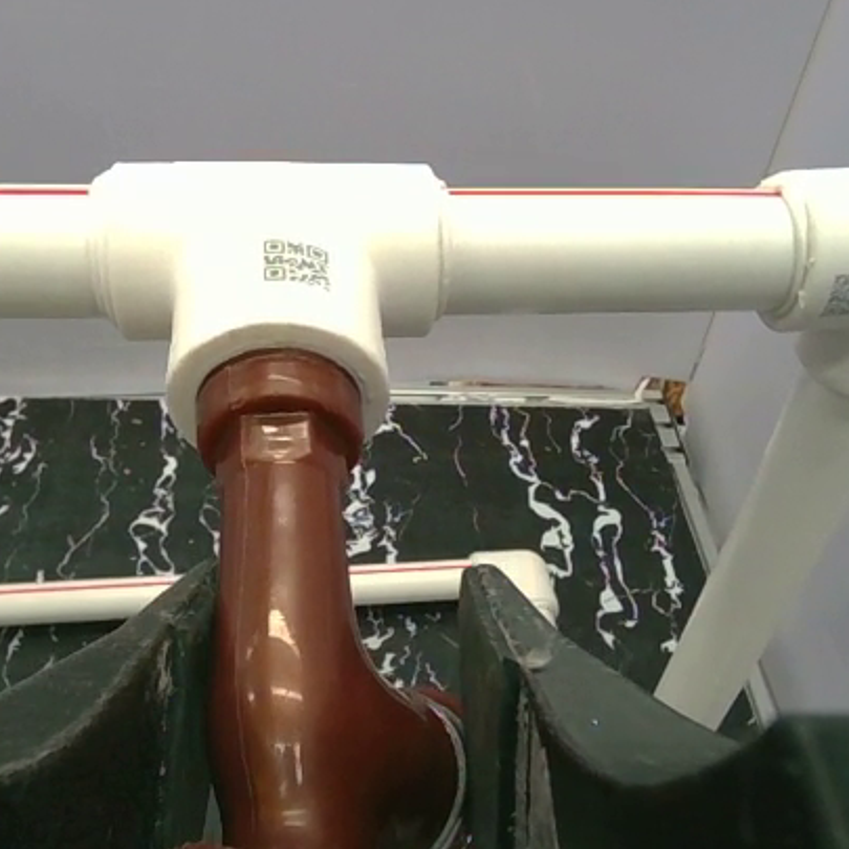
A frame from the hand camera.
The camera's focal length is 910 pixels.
<question>Length of the white fitting located at [552, 252]? Tell me briefly.</question>
<answer>My estimate is 7.1 cm.</answer>
<question>Looking at the white fitting located at [552, 252], how wide is it? Tell me briefly.</question>
<answer>I'd estimate 2.3 cm.</answer>
<question>Is the dark reddish-brown faucet located at [334, 751] nearer the camera than the white fitting located at [552, 252], or is it the reverse? Tell me briefly.</question>
<answer>The dark reddish-brown faucet sits closer.</answer>
